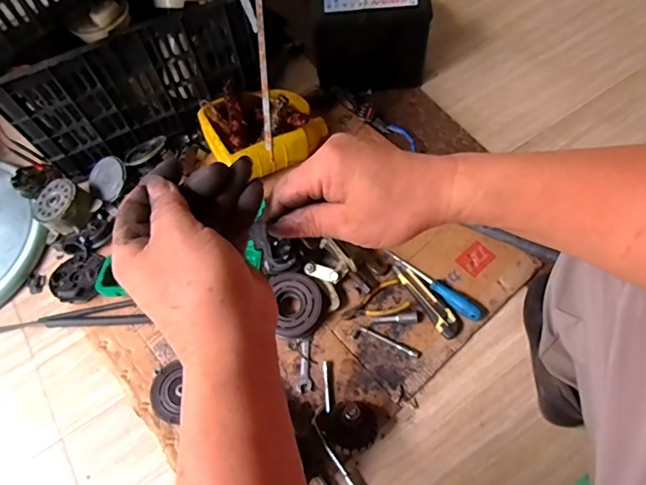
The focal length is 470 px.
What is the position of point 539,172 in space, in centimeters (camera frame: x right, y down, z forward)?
(13.0, -4.2, 28.0)

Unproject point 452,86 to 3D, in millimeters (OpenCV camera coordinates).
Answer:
(294, -355, 1059)

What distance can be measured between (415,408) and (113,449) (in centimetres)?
50.4

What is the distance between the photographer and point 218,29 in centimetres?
87.2

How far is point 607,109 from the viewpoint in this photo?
3.355 feet

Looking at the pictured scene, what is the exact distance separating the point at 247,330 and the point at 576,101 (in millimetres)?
1071

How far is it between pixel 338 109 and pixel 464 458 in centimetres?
73.9

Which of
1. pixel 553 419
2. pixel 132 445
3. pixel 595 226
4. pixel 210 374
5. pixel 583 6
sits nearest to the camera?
pixel 210 374

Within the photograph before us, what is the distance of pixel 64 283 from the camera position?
0.886 meters

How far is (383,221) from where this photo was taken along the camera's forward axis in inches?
11.53

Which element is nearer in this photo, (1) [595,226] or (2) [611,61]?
(1) [595,226]

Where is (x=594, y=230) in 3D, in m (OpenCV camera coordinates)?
(0.168, -0.007, 0.288)

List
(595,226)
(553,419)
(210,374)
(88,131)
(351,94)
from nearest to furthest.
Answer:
(210,374)
(595,226)
(553,419)
(88,131)
(351,94)

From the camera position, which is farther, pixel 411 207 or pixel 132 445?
pixel 132 445

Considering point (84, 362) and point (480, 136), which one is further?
point (480, 136)

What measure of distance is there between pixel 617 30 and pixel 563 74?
23.2cm

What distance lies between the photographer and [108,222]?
0.959 m

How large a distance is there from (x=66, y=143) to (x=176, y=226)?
84.7 cm

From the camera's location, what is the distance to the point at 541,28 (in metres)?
1.130

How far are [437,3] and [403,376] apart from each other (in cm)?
93.8

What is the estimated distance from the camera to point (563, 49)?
3.587 feet

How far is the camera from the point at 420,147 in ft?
3.232

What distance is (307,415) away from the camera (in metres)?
0.745
